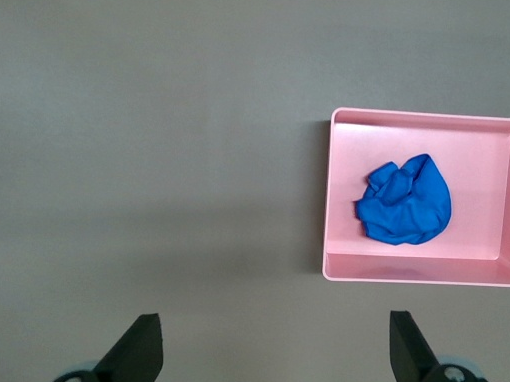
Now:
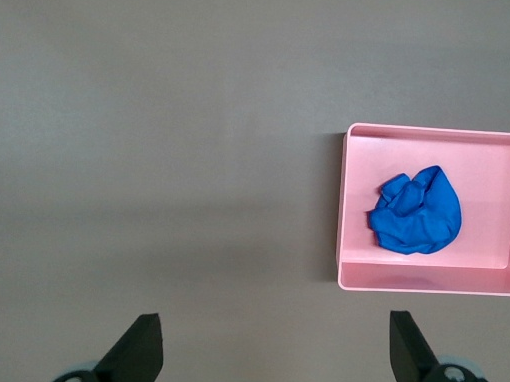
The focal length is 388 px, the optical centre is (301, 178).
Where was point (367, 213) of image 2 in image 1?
[354, 203]
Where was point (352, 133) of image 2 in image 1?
[337, 118]
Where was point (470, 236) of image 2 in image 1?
[460, 226]
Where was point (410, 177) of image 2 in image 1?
[398, 165]
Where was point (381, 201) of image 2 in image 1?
[369, 190]
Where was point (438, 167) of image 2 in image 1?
[427, 155]
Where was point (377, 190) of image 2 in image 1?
[364, 179]
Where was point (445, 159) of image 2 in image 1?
[434, 147]
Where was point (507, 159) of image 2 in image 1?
[498, 147]
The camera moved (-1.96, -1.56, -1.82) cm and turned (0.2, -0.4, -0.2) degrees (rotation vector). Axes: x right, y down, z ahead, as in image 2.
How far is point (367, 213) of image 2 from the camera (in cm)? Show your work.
Same point in image 1: (354, 203)
Lens distortion: small
Corrected for the turn = (354, 203) rotated by (-0.2, 0.4, 0.2) degrees = (357, 205)
Parallax in x = 357 - 367 = -10 px
Pixels from centre = 357 - 301 = 56 px
Depth = (focal length * move right - pixels from centre * move ahead) / parallax = (388 * (-1.96) - 56 * (-1.82)) / (-10) = (-760.48 - (-101.92)) / (-10) = -658.56 / (-10) = 65.9 cm
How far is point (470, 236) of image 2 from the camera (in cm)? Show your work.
Same point in image 1: (460, 226)
Lens distortion: small
Corrected for the turn = (460, 226) rotated by (-0.2, 0.4, 0.2) degrees = (463, 228)
Parallax in y = 228 - 236 = -8 px, too small to triangulate
Depth by eye ≈ 66.6 cm
